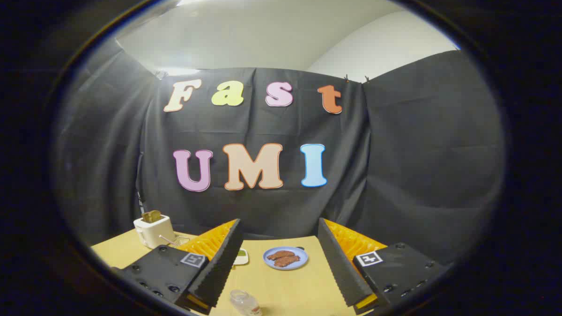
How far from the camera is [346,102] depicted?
0.970 meters

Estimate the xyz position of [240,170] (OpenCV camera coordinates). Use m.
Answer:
(-0.250, 0.087, 0.910)

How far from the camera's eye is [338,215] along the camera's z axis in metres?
0.856

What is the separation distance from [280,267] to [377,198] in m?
0.707

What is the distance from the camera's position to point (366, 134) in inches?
36.03

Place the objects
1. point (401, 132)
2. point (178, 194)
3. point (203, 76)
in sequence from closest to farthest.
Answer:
1. point (401, 132)
2. point (178, 194)
3. point (203, 76)

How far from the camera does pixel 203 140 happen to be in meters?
0.922

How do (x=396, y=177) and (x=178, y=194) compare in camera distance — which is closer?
(x=396, y=177)

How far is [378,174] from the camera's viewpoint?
80.9 cm

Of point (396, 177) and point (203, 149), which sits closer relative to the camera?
point (396, 177)

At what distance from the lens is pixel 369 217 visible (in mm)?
795

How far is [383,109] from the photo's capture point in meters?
0.793

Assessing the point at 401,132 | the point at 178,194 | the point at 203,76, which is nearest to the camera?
the point at 401,132

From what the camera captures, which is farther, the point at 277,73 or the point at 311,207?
the point at 277,73

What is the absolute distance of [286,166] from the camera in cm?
92.8

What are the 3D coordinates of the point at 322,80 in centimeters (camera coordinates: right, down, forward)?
(32.1, -69.8, 102.4)

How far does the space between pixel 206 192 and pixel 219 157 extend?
0.902ft

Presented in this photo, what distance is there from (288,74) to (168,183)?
1284 mm

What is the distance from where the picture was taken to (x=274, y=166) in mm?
922

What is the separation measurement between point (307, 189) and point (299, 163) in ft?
0.633

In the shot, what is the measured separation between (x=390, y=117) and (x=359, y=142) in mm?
292

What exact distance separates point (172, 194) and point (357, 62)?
1.885 meters

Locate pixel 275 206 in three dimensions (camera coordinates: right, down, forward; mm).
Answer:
(-34, 336, 891)
